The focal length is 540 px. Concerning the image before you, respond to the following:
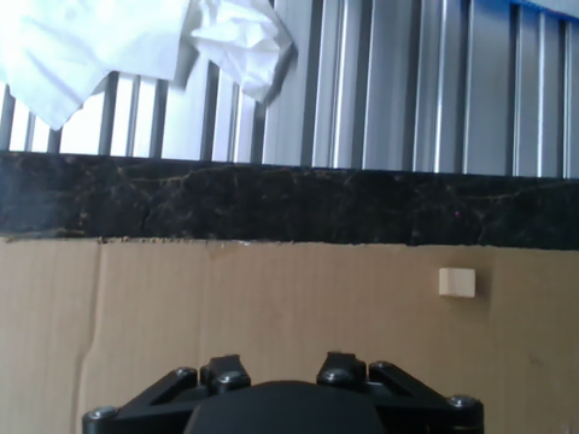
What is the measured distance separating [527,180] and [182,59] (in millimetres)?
287

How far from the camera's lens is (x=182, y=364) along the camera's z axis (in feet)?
1.321

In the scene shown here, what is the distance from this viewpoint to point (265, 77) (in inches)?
16.79

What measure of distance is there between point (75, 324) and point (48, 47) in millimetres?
216

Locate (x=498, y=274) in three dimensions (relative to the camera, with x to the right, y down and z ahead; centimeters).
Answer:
(15.8, 4.3, 41.1)

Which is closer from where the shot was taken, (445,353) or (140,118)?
(445,353)

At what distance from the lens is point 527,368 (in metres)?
0.402

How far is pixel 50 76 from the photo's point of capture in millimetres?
430

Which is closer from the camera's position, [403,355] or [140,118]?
[403,355]

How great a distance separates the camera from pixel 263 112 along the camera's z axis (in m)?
0.432

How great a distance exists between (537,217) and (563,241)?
0.087 ft

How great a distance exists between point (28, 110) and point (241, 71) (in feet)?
0.561

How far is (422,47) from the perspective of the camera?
437 mm

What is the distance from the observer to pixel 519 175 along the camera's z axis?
426 mm

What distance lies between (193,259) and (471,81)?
0.260 meters

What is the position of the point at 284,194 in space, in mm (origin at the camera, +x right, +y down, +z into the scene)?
(-4, -17, 424)

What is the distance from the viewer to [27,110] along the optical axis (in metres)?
0.432

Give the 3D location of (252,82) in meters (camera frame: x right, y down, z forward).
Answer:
(-0.029, -0.105, 0.425)

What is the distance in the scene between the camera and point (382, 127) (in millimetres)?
431

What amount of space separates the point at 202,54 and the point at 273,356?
0.242 meters
